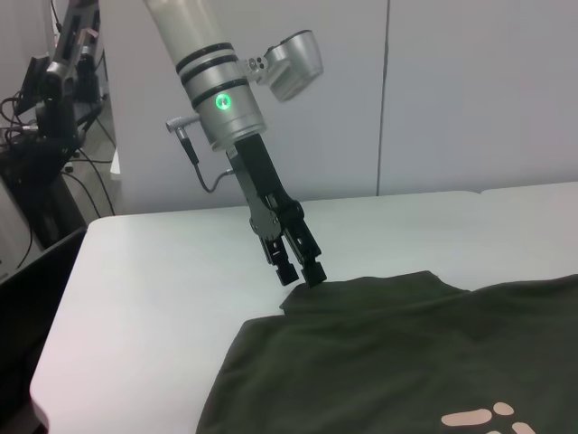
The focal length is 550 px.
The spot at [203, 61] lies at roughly 43 cm from the camera.
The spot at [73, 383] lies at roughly 45 cm from the camera.
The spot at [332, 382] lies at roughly 44 cm from the camera.
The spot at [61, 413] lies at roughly 41 cm from the camera.
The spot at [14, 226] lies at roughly 173 cm from the camera.
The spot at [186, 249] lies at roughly 68 cm from the camera.
